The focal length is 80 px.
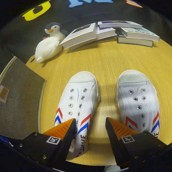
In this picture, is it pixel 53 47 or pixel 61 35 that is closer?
pixel 53 47

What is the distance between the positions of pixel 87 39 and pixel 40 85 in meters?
0.27

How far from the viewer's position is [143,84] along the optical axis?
0.12m

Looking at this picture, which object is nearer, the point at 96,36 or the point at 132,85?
the point at 132,85

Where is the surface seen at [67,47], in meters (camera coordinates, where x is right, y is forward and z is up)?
(-0.084, 0.305, 0.200)

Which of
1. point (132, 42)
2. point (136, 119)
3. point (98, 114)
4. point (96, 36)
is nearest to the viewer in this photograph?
point (136, 119)

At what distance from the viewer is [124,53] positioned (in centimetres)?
23.7

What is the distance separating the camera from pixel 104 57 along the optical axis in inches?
10.05

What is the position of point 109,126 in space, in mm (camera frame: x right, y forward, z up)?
(39, 113, -80)

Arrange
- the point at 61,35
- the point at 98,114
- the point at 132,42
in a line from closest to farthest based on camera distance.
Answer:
1. the point at 98,114
2. the point at 132,42
3. the point at 61,35

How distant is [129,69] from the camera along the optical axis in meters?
0.20

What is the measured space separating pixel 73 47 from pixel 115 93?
30.0 cm

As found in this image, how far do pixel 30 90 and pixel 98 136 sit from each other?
0.807 ft

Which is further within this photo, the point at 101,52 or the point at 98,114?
the point at 101,52

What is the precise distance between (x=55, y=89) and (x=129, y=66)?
10.17 inches

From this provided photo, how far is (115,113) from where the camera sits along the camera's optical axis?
163mm

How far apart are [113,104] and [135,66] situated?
6.00 inches

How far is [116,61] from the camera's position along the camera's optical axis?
0.23m

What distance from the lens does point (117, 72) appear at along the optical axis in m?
0.21

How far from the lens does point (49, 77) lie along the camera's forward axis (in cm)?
30.8

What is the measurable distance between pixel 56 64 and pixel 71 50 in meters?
0.10

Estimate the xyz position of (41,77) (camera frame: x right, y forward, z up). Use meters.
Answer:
(-0.176, 0.271, 0.042)

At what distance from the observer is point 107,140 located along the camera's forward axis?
13.2 centimetres
